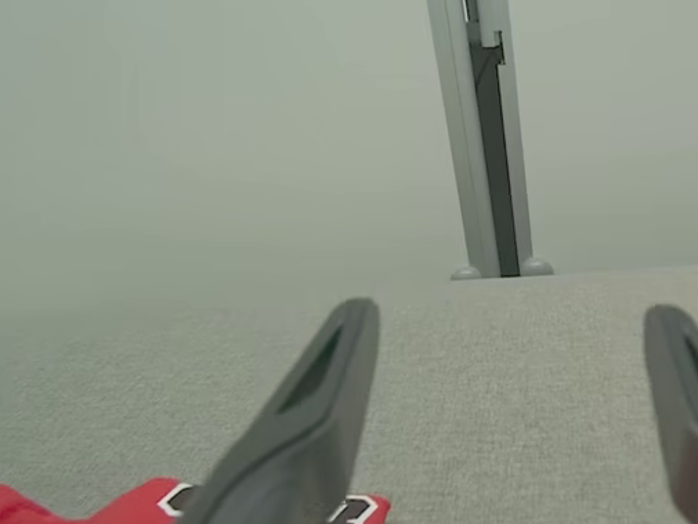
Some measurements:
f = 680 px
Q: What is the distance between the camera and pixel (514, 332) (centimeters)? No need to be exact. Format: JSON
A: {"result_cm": 39}
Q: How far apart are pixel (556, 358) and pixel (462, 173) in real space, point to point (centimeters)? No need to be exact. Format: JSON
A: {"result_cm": 45}
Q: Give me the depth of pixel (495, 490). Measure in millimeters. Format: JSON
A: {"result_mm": 267}
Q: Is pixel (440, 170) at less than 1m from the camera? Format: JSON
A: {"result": true}
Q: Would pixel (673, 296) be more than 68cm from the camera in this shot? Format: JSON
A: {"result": false}
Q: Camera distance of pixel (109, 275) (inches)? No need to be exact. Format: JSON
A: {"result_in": 37}
